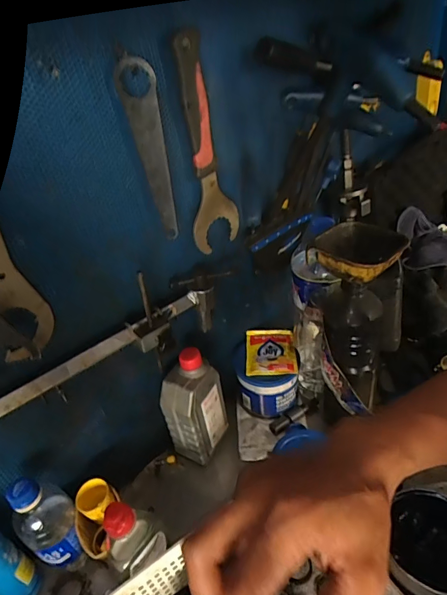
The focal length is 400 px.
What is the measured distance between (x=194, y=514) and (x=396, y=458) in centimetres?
44.3

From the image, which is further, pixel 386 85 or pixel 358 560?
pixel 386 85

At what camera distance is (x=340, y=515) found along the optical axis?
0.712 ft

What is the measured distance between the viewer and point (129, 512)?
42.2cm

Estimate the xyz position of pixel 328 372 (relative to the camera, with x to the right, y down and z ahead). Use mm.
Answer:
(142, 102, 541)

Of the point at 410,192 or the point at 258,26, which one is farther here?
the point at 410,192

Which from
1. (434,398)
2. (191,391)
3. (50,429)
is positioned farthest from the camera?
(191,391)

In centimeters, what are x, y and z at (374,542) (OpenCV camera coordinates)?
(8.3, 13.5, 22.0)

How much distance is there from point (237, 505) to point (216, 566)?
0.031 meters

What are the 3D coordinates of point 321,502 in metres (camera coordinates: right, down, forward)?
(0.053, 0.111, 0.217)

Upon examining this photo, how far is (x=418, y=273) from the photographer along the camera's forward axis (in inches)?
27.96

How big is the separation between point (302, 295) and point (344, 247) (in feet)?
0.328

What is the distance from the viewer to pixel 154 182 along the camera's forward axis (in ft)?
1.452

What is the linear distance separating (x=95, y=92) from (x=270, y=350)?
17.14 inches

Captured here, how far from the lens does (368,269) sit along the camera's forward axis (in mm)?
422

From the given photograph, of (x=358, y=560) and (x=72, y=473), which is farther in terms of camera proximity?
(x=72, y=473)

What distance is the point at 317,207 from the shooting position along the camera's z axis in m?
0.643

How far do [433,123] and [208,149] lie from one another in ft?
1.994

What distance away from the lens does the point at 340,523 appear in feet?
0.710

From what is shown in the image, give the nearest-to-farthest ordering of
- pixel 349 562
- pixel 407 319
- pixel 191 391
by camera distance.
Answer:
1. pixel 349 562
2. pixel 191 391
3. pixel 407 319

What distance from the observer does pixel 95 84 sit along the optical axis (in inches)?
15.17

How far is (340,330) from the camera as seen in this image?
0.508 meters

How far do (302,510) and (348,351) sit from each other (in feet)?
1.079
